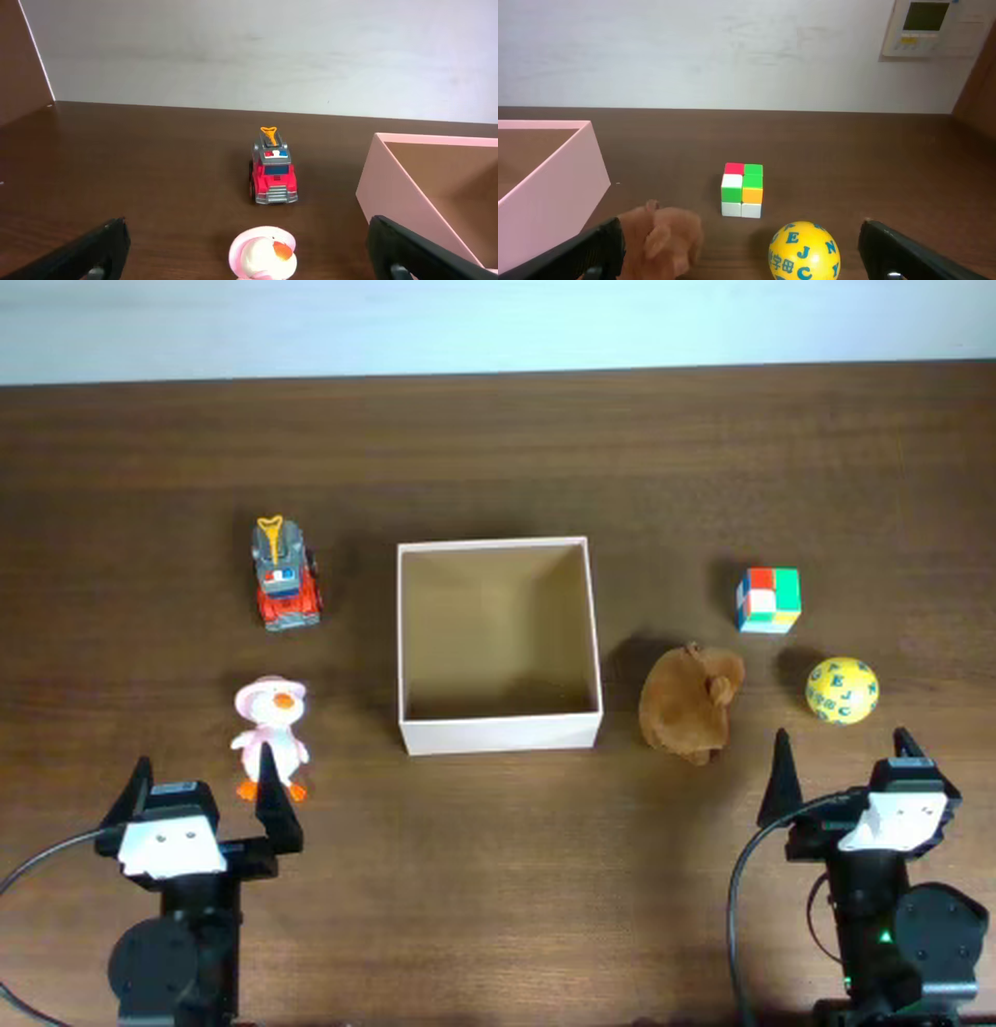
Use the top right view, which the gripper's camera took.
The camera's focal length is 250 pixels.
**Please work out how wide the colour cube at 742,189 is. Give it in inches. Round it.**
2 in.

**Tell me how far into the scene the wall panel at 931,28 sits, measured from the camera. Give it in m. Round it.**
0.51 m.

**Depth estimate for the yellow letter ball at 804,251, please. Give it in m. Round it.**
0.21 m.

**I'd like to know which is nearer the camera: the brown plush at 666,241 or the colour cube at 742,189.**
The brown plush.

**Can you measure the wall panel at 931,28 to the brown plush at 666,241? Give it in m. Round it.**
0.62 m.

